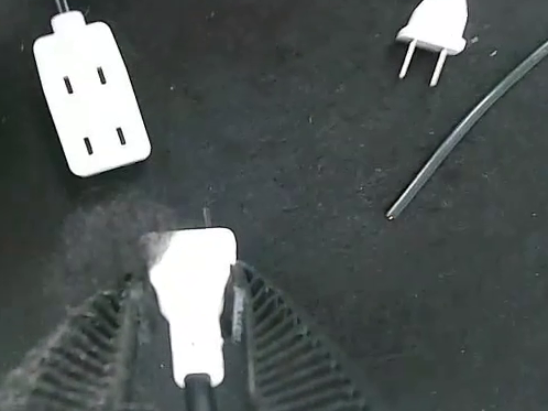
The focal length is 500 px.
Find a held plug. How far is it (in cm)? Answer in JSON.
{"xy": [193, 270], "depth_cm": 12.0}
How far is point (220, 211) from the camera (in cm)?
20.2
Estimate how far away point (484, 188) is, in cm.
21.9
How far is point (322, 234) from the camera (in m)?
0.210
